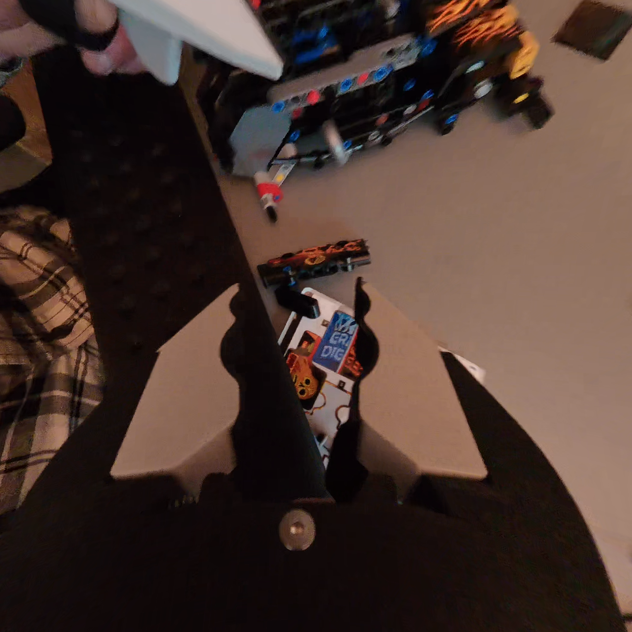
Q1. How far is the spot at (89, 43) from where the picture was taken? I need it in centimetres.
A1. 13.0 centimetres

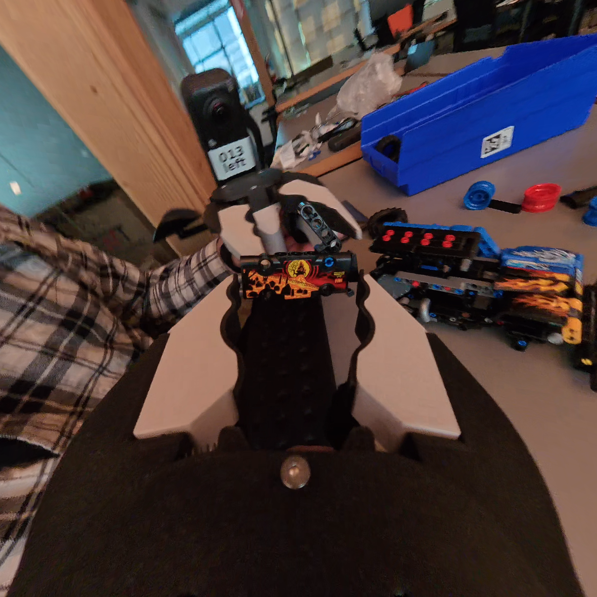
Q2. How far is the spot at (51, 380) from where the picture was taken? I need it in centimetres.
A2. 19.3 centimetres

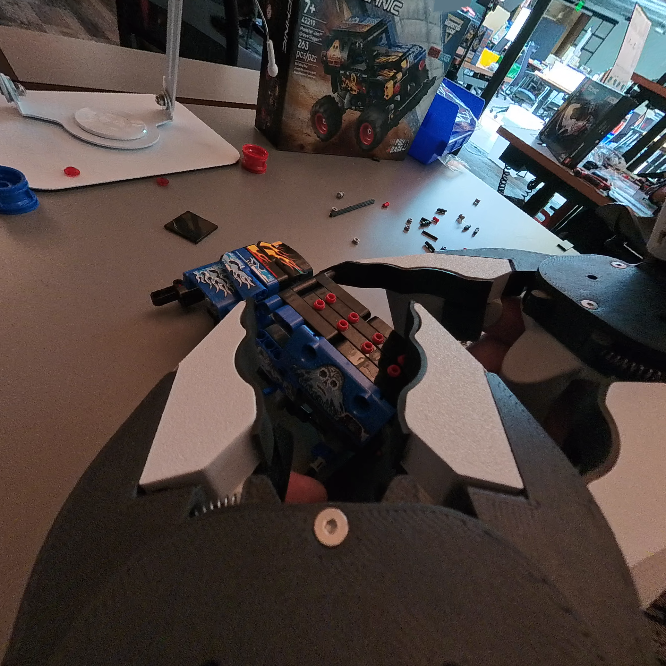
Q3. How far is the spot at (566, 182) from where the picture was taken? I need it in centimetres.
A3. 127.6 centimetres

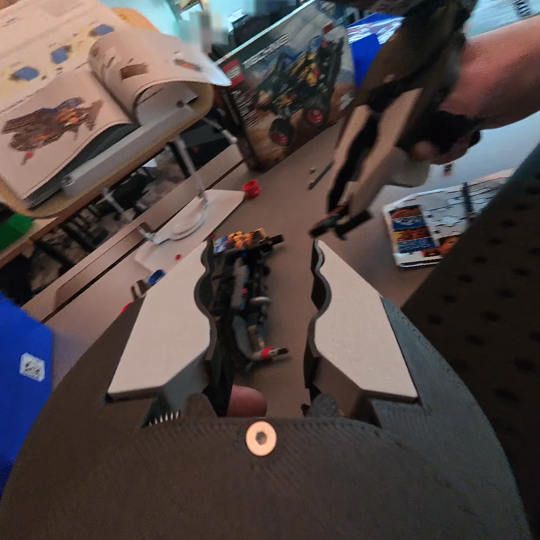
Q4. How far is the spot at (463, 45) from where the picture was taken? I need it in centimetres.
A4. 16.5 centimetres

